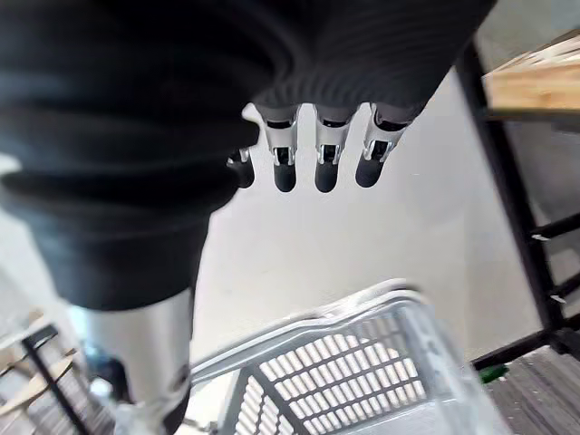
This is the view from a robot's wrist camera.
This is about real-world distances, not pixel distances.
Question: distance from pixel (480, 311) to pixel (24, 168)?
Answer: Around 33.4 inches.

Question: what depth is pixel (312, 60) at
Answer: 2.5 inches or so.

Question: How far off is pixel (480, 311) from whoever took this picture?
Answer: I'd estimate 26.4 inches.

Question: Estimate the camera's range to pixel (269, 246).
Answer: Roughly 24.7 inches from the viewpoint.

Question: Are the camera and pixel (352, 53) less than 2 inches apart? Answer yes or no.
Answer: no

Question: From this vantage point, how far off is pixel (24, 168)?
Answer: Somewhere near 2.0 inches.

